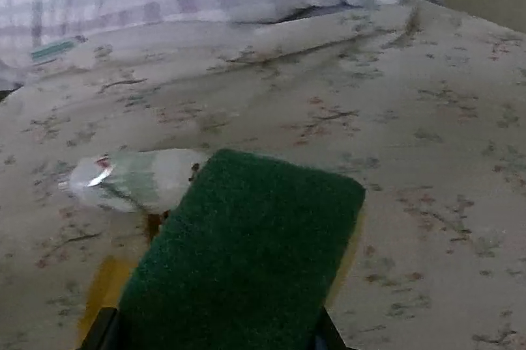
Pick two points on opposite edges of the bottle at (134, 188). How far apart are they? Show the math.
Physical size: about 3.9 cm
Edge pixels: (132, 151), (136, 213)
Size in pixels = sqrt((136 - 132)^2 + (213 - 151)^2) = 62 px
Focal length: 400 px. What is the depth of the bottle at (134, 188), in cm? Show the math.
Depth = focal length * physical size / size in pixels = 400 * 3.9 / 62 = 25.2 cm
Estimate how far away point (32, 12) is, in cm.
43.9
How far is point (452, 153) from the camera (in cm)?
24.8
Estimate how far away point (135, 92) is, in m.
0.35
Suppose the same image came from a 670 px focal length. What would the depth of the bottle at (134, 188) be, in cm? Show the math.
Depth = focal length * physical size / size in pixels = 670 * 3.9 / 62 = 42.1 cm
